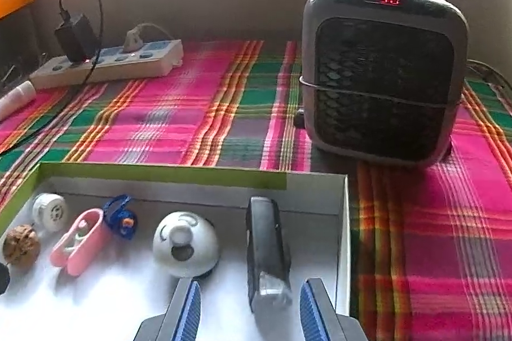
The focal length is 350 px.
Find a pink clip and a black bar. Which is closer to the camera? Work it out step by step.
Pink clip: pixel (78, 243), depth ≈ 21.7 cm
Black bar: pixel (266, 256), depth ≈ 17.8 cm
Comparison: 17.8 < 21.7
Closer to the camera: black bar
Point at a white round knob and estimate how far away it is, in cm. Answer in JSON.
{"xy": [184, 238], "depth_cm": 19.8}
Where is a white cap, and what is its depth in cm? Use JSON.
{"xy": [49, 210], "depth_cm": 22.8}
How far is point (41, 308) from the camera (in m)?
0.193
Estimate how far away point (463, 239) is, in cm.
20.4
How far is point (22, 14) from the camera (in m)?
0.487
